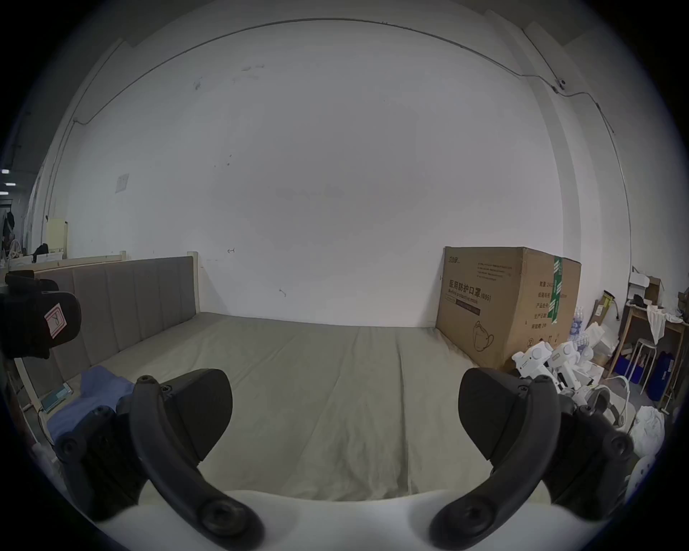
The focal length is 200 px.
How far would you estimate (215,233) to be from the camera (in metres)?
1.060

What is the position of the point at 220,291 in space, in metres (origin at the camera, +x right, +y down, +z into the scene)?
(-0.756, 0.093, 1.102)

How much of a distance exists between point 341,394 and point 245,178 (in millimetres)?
1191

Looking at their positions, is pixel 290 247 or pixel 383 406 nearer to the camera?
pixel 383 406

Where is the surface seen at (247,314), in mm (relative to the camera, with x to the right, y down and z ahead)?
(-584, 233, 1123)

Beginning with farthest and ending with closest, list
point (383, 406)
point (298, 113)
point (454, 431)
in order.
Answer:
point (298, 113) → point (383, 406) → point (454, 431)

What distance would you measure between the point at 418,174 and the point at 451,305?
0.763 meters

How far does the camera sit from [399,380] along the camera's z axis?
0.609 metres

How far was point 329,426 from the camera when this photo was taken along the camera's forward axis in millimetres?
399

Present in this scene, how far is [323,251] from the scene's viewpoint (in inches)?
42.92

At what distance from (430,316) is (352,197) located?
830 mm

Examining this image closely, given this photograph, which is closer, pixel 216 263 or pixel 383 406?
pixel 383 406

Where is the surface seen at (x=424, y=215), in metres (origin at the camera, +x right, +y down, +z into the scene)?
(0.454, -0.346, 1.068)

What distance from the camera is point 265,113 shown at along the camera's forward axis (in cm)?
96.9

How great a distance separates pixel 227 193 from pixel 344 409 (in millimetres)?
1238

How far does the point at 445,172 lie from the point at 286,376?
1.314 meters

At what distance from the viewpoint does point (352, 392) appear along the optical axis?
0.540m

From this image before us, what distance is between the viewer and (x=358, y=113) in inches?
38.77

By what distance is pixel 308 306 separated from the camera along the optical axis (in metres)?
1.125

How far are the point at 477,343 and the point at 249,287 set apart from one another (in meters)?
1.208

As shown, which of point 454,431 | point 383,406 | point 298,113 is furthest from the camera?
point 298,113

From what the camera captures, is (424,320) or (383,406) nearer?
(383,406)

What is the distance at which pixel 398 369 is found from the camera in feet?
2.220
